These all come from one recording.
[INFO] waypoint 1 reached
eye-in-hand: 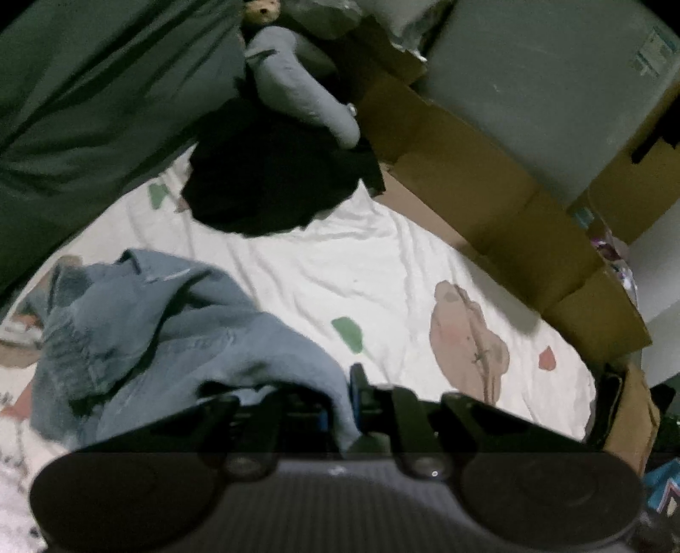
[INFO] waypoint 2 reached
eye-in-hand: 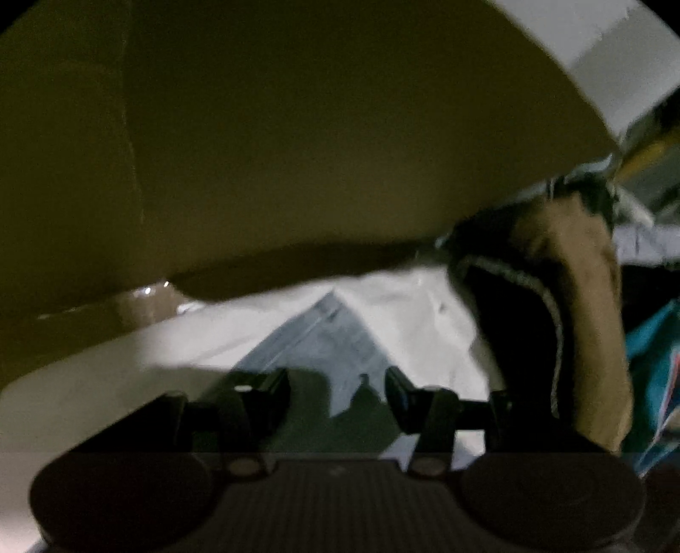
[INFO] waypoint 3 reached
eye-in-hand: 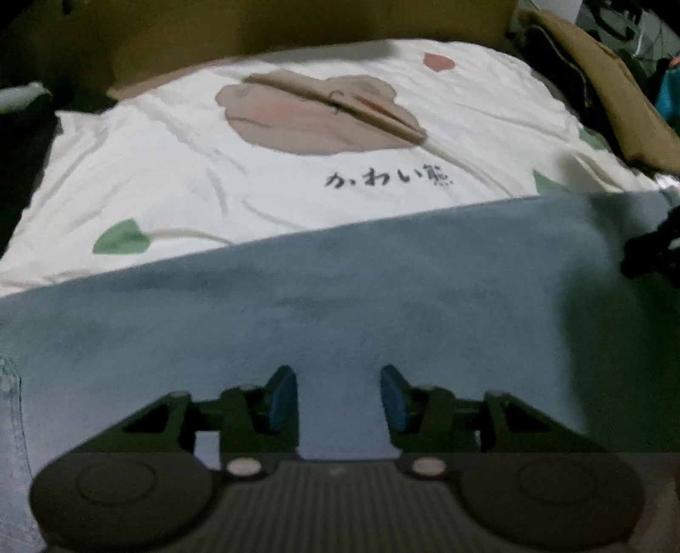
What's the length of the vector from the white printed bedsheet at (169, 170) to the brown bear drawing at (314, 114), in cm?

12.5 centimetres.

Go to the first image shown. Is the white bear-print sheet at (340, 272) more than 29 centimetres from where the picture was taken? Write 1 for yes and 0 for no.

1

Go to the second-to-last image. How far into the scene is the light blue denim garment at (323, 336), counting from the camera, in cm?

18.8 centimetres.

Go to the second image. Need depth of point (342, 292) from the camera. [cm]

21.2 centimetres.

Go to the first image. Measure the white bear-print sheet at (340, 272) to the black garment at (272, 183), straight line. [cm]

16.9 centimetres.

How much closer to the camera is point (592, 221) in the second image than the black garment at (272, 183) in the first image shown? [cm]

21.8 centimetres.

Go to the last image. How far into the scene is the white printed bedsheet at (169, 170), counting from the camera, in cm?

19.8 centimetres.

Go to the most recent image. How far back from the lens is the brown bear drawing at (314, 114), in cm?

22.8 centimetres.

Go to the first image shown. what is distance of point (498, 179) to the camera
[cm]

55.6 centimetres.

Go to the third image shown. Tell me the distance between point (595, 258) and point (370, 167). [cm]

18.2 centimetres.

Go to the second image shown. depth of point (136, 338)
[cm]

14.9 centimetres.

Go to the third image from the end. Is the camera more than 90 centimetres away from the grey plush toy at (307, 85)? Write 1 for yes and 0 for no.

0

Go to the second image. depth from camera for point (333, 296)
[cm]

20.5 centimetres.

